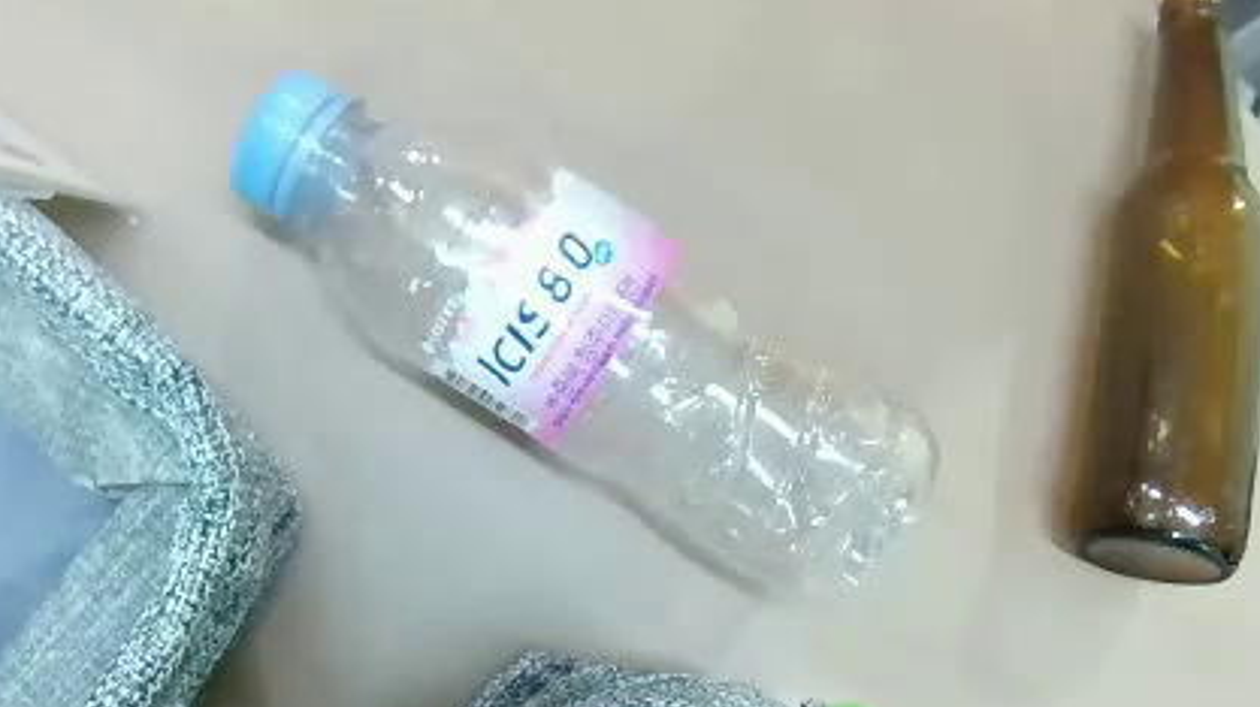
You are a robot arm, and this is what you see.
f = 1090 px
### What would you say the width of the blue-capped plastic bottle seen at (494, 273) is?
56 mm

